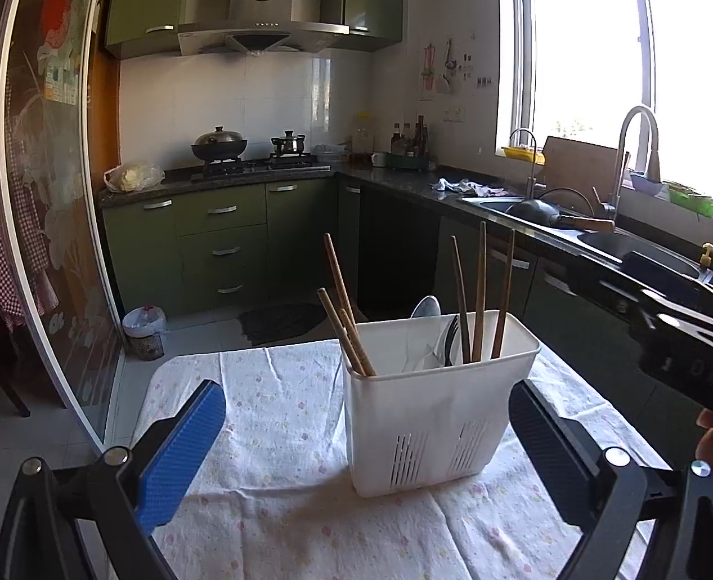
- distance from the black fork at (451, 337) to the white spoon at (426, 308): 29 mm
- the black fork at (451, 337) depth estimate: 258 mm
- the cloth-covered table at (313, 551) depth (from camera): 225 mm
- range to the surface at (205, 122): 1835 mm
